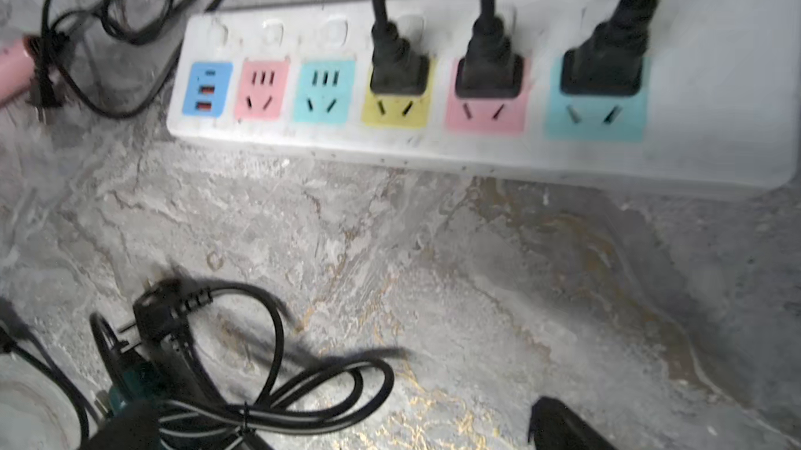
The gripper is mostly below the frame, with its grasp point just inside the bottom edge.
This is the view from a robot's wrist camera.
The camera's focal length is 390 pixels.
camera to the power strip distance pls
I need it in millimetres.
226 millimeters

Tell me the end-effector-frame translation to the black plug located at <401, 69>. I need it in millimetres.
18 millimeters right, then 60 millimeters up, then 119 millimeters forward

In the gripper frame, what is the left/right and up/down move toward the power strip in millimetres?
49 millimeters left, then 51 millimeters up

